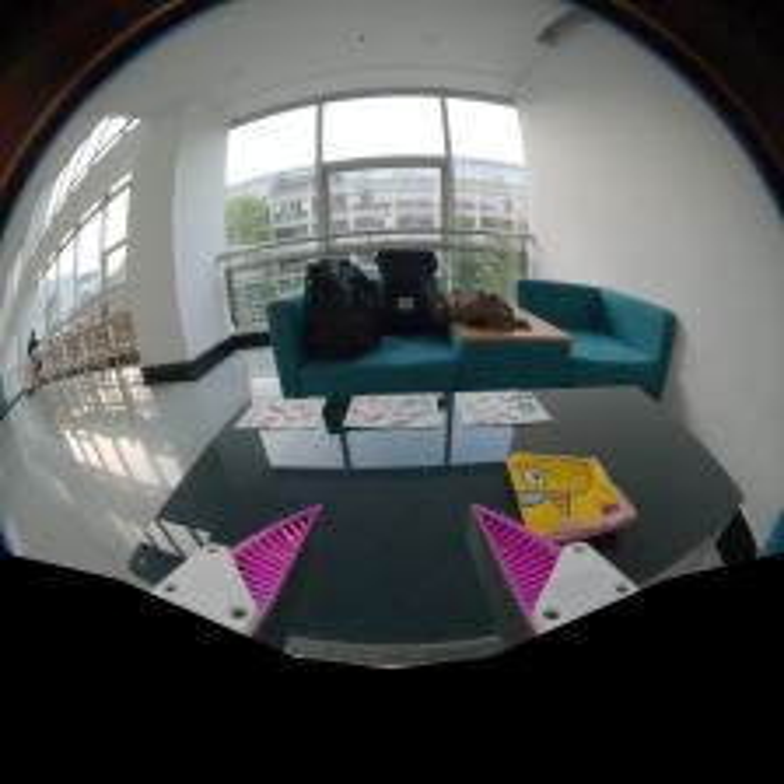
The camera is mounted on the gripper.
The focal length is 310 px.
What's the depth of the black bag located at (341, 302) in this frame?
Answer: It's about 41.5 inches away.
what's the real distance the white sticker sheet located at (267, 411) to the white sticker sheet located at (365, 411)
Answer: Looks like 10.0 inches.
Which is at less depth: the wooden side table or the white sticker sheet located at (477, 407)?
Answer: Pretty sure it's the white sticker sheet.
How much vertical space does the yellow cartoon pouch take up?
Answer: It stands 1.5 inches high.
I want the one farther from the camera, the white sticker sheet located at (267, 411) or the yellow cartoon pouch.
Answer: The white sticker sheet, by depth.
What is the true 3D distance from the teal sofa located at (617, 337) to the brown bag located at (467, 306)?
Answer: 40.4 inches
